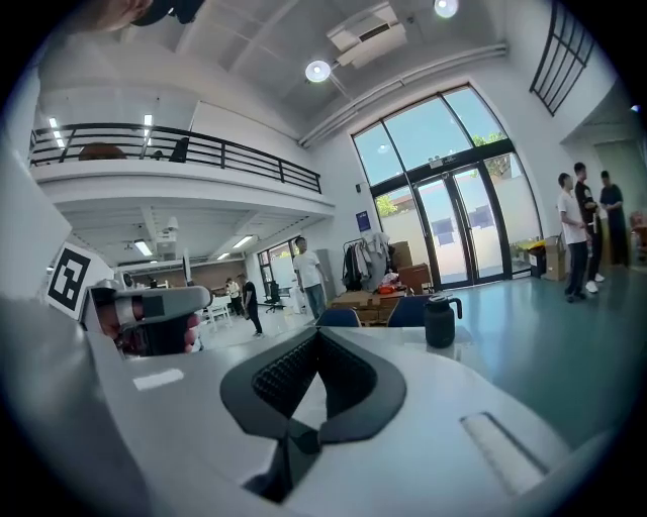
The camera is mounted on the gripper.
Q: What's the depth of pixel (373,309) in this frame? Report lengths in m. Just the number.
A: 2.14
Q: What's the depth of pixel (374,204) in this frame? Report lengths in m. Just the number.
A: 3.32
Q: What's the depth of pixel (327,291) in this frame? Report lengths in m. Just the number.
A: 3.70
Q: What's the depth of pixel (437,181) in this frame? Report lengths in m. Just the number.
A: 2.51
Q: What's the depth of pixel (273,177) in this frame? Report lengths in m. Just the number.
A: 2.80
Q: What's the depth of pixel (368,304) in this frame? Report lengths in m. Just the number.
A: 2.16
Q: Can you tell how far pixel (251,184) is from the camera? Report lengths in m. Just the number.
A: 2.08
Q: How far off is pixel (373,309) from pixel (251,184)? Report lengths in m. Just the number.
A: 2.63
